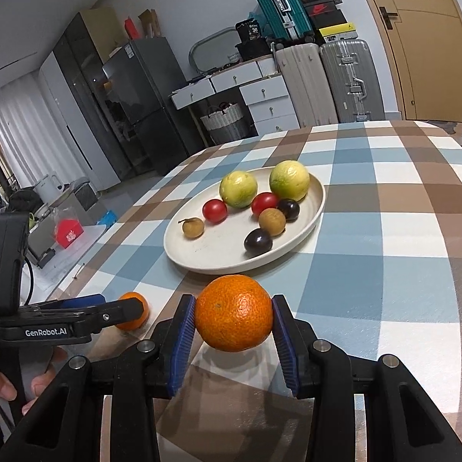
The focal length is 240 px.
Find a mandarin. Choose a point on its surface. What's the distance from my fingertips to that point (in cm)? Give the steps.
Where the fingertips would meet: at (234, 310), depth ≈ 12.9 cm
Mandarin: at (233, 313), depth ≈ 10.4 cm
Forward = object depth - fingertip depth = 10.4 - 12.9 = -2.5 cm
Right of the fingertips ≈ -0.1 cm
Down from the fingertips ≈ -0.5 cm
Straight-line distance = sqrt(forward^2 + right^2 + down^2) = sqrt((-2.5)^2 + (-0.1)^2 + (-0.5)^2) = 2.6 cm
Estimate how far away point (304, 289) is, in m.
0.186
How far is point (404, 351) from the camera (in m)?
0.112
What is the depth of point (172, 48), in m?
1.741
